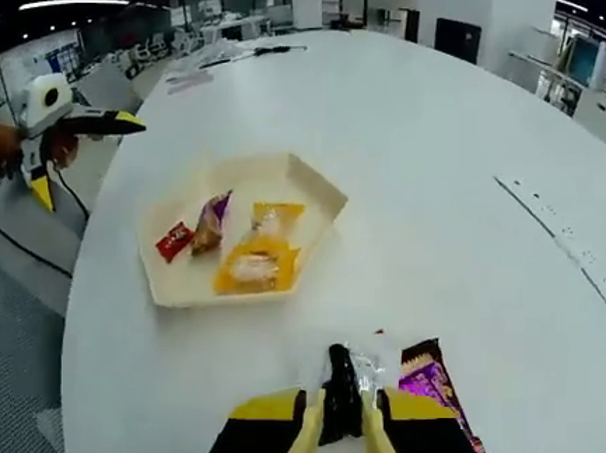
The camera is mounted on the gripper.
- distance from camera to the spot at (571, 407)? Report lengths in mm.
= 128
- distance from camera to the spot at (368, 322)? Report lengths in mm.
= 220
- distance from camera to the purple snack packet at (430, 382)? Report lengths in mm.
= 155
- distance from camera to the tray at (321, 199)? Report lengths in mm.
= 308
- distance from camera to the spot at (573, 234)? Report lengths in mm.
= 260
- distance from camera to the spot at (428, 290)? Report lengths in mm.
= 234
